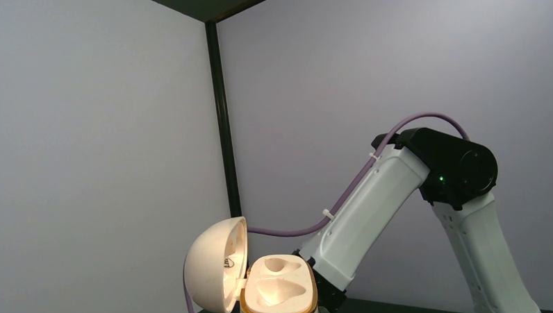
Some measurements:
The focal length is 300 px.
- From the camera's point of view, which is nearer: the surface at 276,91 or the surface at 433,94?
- The surface at 433,94.
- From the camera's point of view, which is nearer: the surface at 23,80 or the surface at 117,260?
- The surface at 23,80.
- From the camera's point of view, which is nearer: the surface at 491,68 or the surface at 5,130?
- The surface at 5,130.
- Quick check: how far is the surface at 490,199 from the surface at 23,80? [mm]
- 798mm.
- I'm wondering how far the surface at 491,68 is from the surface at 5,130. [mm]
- 976mm.
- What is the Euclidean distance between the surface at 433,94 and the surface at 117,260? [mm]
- 838mm.
